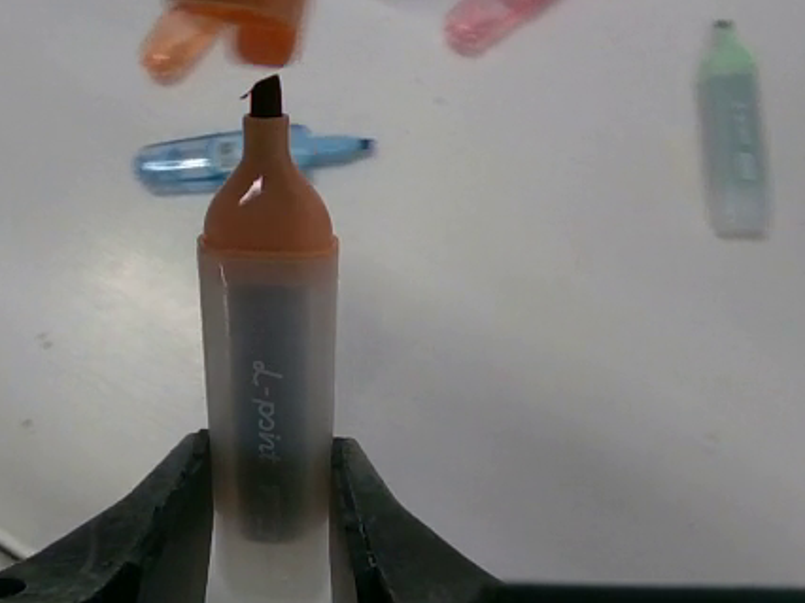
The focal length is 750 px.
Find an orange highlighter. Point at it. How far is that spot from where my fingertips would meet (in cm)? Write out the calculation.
Where the fingertips would meet: at (270, 457), depth ≈ 14.9 cm
Orange highlighter: at (269, 244), depth ≈ 12.1 cm
Forward = object depth − fingertip depth = 12.1 − 14.9 = -2.8 cm
Right of the fingertips ≈ 0.1 cm
Down from the fingertips ≈ -3.8 cm
Straight-line distance = √(forward² + right² + down²) = √((-2.8)² + 0.1² + (-3.8)²) = 4.7 cm
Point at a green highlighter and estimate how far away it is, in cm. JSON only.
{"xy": [730, 110], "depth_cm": 33.9}
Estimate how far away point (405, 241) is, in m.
0.349
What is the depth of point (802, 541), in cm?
31.1
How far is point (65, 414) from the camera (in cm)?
34.8
